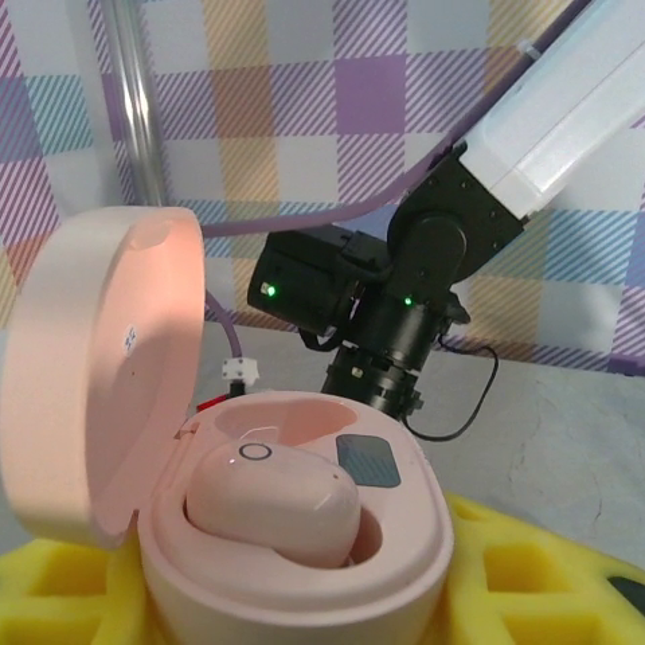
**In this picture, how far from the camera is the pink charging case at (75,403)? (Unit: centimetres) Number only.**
4.7

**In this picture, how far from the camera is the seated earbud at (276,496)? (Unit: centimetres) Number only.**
5.9

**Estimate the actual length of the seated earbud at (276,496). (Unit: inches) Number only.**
0.8

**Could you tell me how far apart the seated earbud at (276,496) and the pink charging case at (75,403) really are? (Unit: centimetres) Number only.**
2.5

